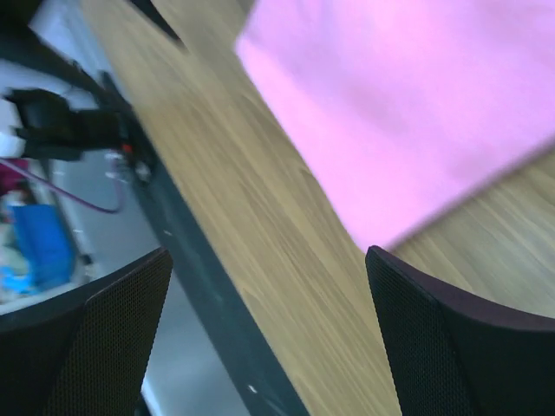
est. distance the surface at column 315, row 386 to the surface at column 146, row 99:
16.2 inches
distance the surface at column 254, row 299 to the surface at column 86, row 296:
12.1 inches
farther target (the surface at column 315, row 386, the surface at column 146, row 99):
the surface at column 146, row 99
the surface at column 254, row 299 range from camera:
15.3 inches
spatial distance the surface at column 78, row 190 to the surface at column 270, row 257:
25.5 inches
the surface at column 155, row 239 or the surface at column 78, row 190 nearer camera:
the surface at column 155, row 239
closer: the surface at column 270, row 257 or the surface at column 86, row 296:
the surface at column 86, row 296
